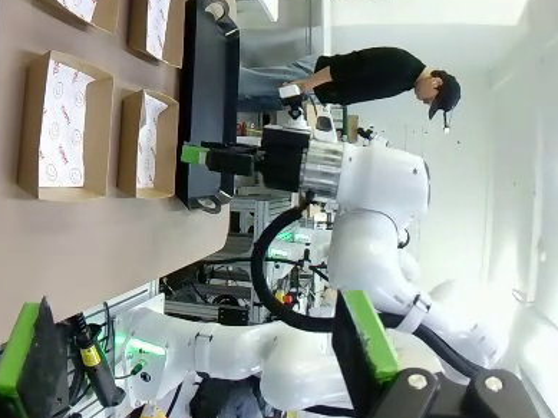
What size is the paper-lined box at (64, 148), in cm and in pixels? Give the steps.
True size ≈ 15.5 cm
Edges: (60, 199), (73, 58)
Apparent size = √((73 - 60)² + (199 - 58)²) = 142 px
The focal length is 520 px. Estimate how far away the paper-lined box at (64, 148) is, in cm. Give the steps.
Distance from the camera = focal length · true size / apparent size = 520 · 15.5 / 142 = 56.8 cm
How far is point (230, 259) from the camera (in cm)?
249.9
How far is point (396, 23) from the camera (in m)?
4.071
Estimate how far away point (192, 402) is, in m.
2.356
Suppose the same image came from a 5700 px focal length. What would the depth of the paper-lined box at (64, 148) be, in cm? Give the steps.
Distance from the camera = focal length · true size / apparent size = 5700 · 15.5 / 142 = 622.2 cm
